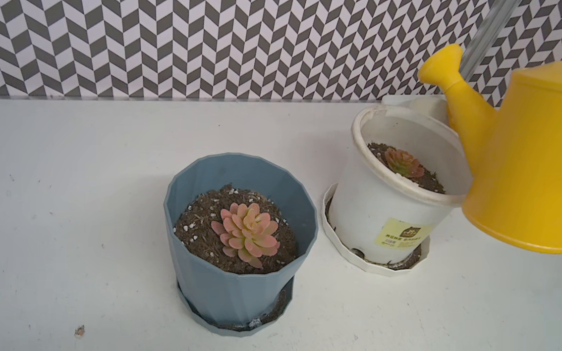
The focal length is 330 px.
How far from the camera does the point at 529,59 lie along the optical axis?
2.550 feet

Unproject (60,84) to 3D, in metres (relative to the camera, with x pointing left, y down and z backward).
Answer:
(0.372, -0.142, -0.531)

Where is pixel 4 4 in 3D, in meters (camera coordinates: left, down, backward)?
(0.384, -0.221, -0.438)

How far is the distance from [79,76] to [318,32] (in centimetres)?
44.2

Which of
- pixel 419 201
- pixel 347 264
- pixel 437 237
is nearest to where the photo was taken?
pixel 419 201

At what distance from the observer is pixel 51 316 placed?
0.299 meters

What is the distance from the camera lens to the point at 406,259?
489 millimetres

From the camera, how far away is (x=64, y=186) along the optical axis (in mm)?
409

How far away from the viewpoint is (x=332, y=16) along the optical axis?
2.166ft

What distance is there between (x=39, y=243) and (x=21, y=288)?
54 mm

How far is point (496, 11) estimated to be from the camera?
80.4cm

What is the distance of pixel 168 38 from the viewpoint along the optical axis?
0.561m

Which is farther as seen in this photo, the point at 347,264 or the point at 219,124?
the point at 219,124

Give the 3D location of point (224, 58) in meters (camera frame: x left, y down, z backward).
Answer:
(0.107, -0.200, -0.625)

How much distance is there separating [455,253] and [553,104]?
1.028ft

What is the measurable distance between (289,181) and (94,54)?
406mm

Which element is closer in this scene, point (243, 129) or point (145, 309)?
point (145, 309)

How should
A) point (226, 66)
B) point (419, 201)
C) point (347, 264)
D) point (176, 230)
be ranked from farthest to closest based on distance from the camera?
1. point (226, 66)
2. point (347, 264)
3. point (419, 201)
4. point (176, 230)

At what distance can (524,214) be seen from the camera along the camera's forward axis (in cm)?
29.7

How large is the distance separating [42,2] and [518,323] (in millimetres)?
777

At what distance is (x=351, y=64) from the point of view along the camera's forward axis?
0.753 m

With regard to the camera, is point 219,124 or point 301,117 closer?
point 219,124

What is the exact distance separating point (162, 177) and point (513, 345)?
19.95 inches
